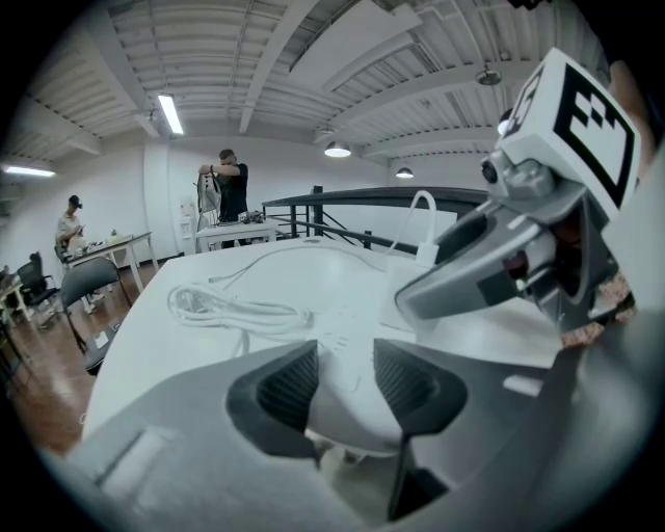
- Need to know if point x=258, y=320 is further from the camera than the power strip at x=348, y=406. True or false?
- True.
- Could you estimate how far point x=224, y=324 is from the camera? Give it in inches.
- 6.1 in.
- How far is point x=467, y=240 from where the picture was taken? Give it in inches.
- 4.4 in.
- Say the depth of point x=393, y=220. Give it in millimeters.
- 4990 mm.
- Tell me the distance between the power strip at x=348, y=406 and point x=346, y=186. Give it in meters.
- 4.602 m.
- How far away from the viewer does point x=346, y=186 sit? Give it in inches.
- 160.7 in.
